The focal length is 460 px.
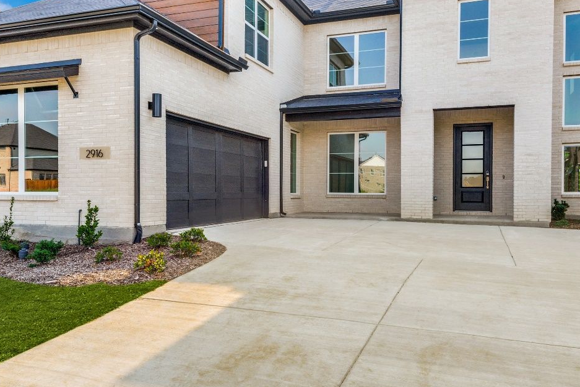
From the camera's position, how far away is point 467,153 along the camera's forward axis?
13036 mm

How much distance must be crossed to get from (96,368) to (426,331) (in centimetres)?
244

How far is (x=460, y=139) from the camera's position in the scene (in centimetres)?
1306

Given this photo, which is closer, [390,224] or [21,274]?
[21,274]

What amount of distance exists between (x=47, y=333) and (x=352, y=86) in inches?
463

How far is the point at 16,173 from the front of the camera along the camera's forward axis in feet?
25.9

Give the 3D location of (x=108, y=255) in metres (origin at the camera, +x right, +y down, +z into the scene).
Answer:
(-2.40, 0.81, 5.98)

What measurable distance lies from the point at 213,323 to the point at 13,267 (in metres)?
3.67

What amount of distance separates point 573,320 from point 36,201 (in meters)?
7.70

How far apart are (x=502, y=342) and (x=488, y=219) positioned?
8972 millimetres

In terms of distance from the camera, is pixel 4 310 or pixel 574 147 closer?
pixel 4 310

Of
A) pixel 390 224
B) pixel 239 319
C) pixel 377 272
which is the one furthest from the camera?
pixel 390 224

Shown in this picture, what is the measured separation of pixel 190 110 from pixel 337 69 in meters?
6.79

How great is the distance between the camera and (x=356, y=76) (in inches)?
545

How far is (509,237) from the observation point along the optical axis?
8809mm

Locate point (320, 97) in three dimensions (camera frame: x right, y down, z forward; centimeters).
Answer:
(88, -286, 1361)

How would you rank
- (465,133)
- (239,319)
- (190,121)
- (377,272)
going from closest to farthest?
(239,319) → (377,272) → (190,121) → (465,133)

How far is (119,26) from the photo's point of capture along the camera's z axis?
718 centimetres

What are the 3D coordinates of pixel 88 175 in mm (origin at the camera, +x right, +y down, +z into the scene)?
(-3312, -300, 7363)

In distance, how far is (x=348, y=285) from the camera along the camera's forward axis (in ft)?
16.4

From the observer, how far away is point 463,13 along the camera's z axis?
11.7 metres

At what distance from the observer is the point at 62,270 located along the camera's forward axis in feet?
18.7

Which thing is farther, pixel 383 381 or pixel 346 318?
pixel 346 318
